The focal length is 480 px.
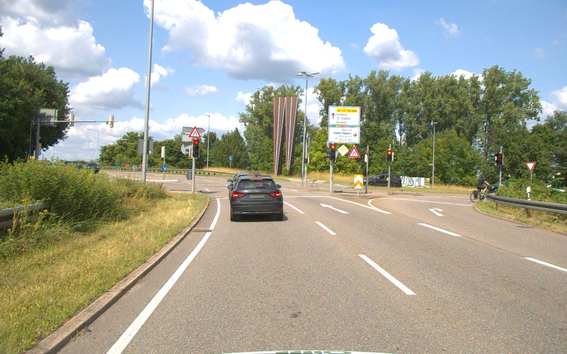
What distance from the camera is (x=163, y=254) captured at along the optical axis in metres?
8.68

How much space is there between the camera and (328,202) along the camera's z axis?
76.1ft

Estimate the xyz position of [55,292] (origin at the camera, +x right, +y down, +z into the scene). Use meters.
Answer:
(-2.63, 1.28, 5.40)

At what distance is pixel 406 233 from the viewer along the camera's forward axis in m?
12.5

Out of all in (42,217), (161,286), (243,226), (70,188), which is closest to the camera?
(161,286)

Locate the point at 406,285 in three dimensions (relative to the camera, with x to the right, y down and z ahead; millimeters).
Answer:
(1677, 1499, 6731)

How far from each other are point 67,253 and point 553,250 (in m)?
9.69

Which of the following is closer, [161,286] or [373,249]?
[161,286]

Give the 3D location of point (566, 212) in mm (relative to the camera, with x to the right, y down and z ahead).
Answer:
(8868, 1169, 15165)

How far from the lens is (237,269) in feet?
25.5

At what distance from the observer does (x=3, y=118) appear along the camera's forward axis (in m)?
38.3

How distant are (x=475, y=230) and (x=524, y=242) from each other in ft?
7.11

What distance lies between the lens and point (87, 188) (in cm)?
1044

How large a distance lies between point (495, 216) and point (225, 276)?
15318mm

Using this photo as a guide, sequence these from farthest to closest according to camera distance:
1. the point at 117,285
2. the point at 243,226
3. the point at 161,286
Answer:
the point at 243,226, the point at 161,286, the point at 117,285

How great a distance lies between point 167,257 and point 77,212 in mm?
2361

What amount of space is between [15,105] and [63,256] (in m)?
37.0

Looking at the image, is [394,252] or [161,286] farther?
[394,252]

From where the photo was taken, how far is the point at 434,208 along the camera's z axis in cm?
2188

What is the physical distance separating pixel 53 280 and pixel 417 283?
16.0 feet

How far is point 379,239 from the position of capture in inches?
449

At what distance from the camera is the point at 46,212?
29.5ft

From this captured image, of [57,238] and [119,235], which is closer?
[57,238]
